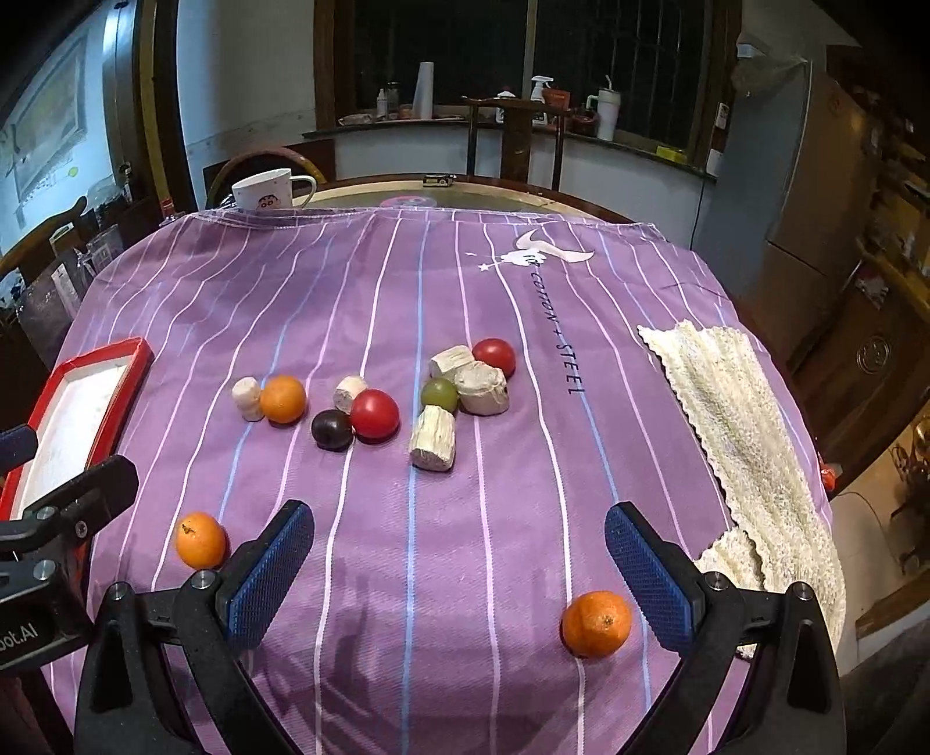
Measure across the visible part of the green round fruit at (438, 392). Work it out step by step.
Real size ~ 2.5 cm
Endpoints: (422, 388), (458, 398)
Size in pixels = sqrt((458 - 422)**2 + (398 - 388)**2) = 37 px
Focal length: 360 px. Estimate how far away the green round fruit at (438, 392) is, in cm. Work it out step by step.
Depth = focal length * real size / size in pixels = 360 * 2.5 / 37 = 24.3 cm
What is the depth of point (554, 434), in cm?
24.1
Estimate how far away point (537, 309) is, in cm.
32.7
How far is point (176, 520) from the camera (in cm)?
17.7
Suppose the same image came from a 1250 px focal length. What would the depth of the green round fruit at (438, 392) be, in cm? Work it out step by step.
Depth = focal length * real size / size in pixels = 1250 * 2.5 / 37 = 84.5 cm
